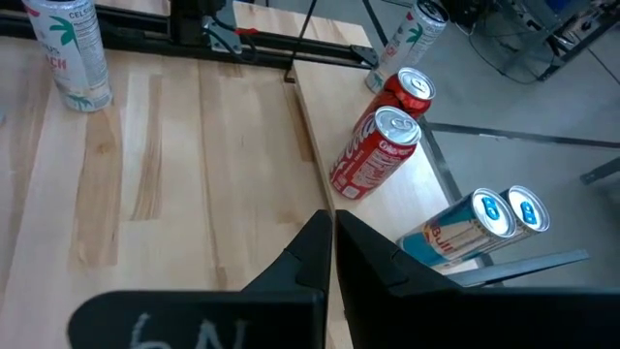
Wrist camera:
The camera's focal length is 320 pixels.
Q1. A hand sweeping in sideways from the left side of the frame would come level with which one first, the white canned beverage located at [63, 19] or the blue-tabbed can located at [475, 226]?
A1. the white canned beverage

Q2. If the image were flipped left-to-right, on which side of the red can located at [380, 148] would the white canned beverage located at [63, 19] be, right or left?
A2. right

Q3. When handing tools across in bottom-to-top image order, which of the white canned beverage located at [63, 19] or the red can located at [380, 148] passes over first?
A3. the red can

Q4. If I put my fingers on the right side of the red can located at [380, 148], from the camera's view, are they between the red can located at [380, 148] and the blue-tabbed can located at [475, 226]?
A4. yes

